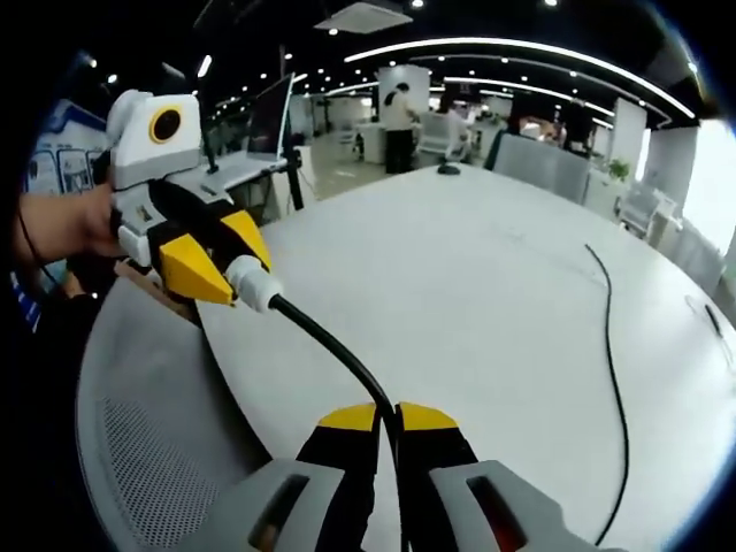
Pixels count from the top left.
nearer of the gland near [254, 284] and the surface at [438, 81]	The gland near [254, 284]
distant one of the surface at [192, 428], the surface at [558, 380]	The surface at [558, 380]
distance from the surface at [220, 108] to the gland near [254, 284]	224 in
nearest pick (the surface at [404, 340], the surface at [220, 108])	The surface at [404, 340]
